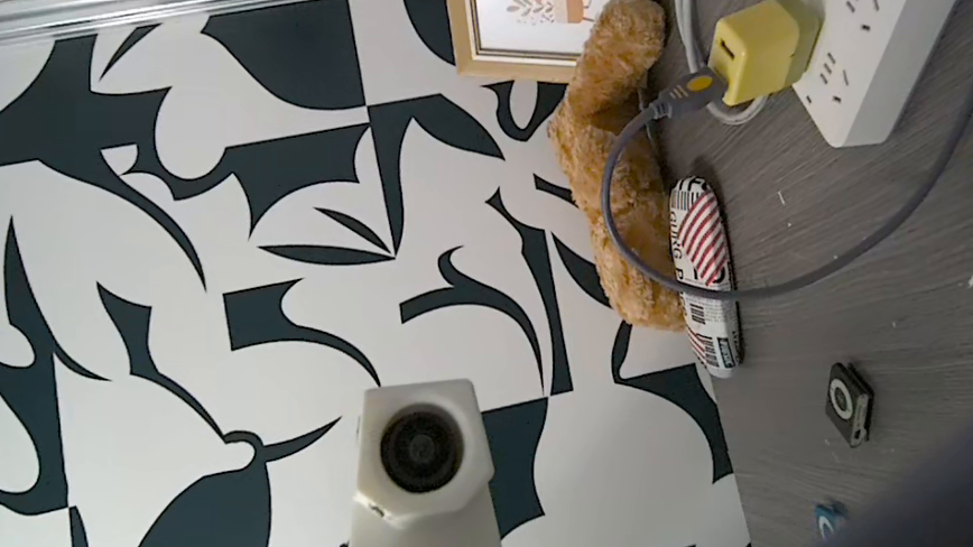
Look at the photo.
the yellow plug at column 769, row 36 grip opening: 5.4 cm.
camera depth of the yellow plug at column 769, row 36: 36.2 cm.
